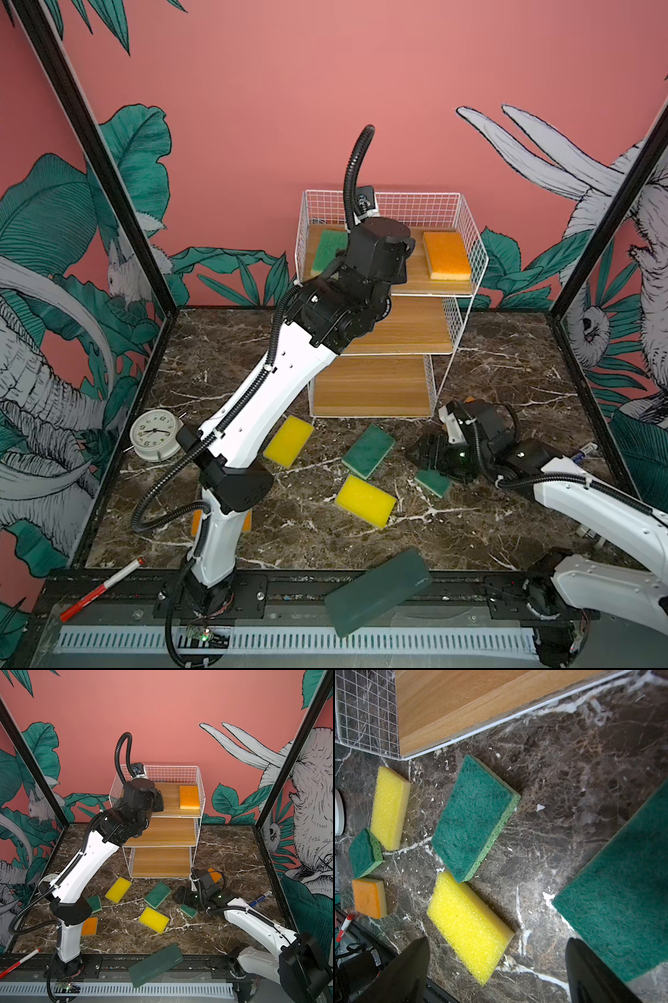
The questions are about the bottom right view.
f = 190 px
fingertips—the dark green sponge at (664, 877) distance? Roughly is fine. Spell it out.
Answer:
eleven centimetres
